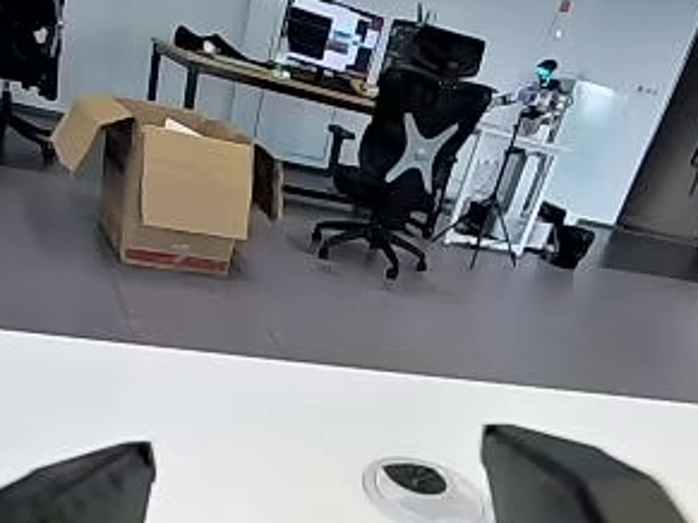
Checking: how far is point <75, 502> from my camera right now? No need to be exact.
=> 7cm
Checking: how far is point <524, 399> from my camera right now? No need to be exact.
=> 54cm
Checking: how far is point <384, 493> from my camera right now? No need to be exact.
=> 35cm
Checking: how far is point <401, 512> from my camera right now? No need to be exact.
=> 34cm
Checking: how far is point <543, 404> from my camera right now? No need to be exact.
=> 54cm
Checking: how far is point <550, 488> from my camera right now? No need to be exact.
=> 8cm
